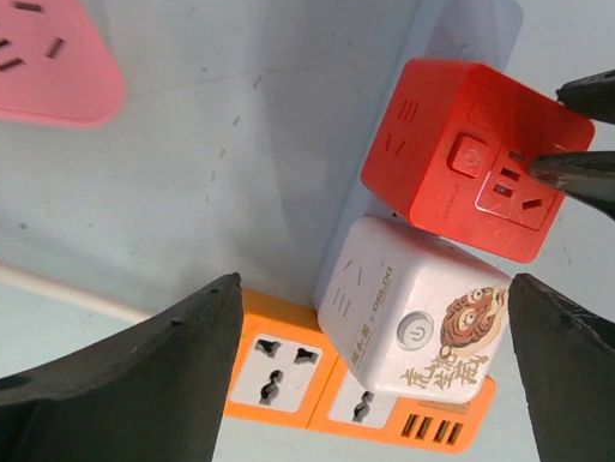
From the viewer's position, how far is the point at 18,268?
0.722 feet

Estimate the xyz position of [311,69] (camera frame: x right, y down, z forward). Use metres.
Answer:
(0.002, -0.074, 0.235)

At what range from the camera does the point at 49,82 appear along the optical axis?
182 mm

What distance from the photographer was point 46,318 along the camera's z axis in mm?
235

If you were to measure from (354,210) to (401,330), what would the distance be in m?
0.08

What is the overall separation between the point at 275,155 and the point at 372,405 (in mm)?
131

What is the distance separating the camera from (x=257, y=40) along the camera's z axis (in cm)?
22.6

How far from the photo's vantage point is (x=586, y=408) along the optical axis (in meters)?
0.09

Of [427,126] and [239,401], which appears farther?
[239,401]

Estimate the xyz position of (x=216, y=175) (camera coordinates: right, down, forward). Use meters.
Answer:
(-0.040, -0.025, 0.238)

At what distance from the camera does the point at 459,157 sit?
0.548 feet

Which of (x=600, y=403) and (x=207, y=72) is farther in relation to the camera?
(x=207, y=72)

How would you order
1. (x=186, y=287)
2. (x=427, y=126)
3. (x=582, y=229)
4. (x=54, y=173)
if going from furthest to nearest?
1. (x=582, y=229)
2. (x=186, y=287)
3. (x=54, y=173)
4. (x=427, y=126)

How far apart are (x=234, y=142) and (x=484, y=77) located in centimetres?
11.7

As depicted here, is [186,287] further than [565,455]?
Yes

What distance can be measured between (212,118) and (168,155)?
25mm

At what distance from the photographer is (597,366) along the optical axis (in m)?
0.08

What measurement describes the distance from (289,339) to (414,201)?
0.10 m

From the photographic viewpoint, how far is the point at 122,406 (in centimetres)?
8.6

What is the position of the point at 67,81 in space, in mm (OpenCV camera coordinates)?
(-79, -50, 184)

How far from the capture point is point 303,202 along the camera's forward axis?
0.826 ft

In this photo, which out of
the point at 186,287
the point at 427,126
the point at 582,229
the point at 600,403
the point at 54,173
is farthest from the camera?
the point at 582,229

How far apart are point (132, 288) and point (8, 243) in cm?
5.0
